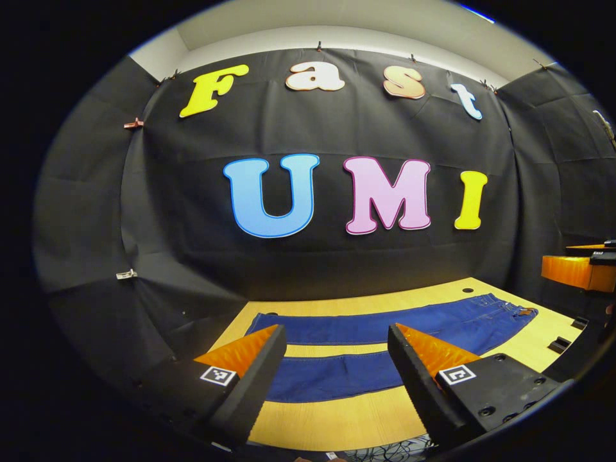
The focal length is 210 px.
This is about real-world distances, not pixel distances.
Prompt: distance between the spot at x=484, y=215 and the spot at x=465, y=305? Reply in plain English.
Response: Straight-line distance, the spot at x=484, y=215 to the spot at x=465, y=305: 459 mm.

Prompt: I want to know how far the spot at x=218, y=330 is from the camera. Reply in plain English.
Response: The spot at x=218, y=330 sits 723 mm from the camera.

Prompt: Which is farther out, the spot at x=465, y=305 or the spot at x=434, y=151? Reply in plain English.
Response: From the camera's viewpoint, the farther of the spot at x=465, y=305 and the spot at x=434, y=151 is the spot at x=434, y=151.

Prompt: Tell me the distance between the camera and the spot at x=484, y=215. Reply in plain English.
Response: Judging by eye, the spot at x=484, y=215 is 646 mm from the camera.

Prompt: How far from the camera would you say the spot at x=432, y=241 is? Reply in plain English.
Response: The distance between the lens and the spot at x=432, y=241 is 681 mm.

